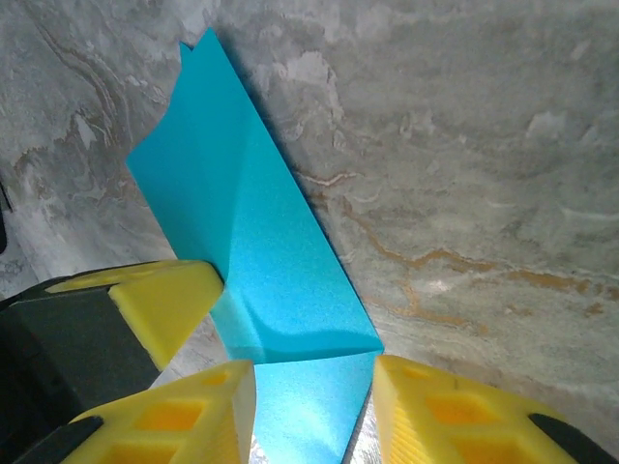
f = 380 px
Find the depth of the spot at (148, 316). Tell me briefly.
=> It's 0.133 meters away.
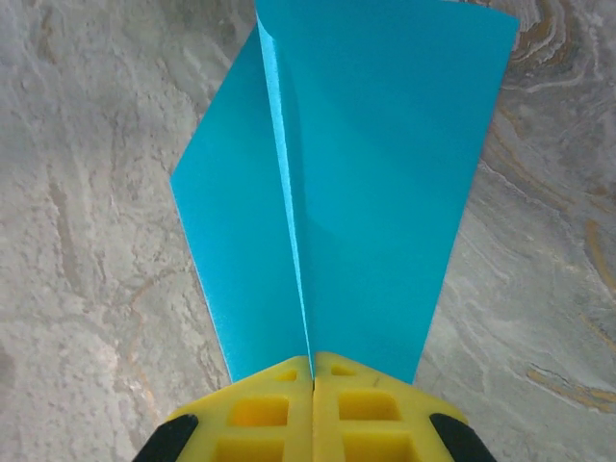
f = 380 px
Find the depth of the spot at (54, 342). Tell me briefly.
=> It's 0.120 meters away.
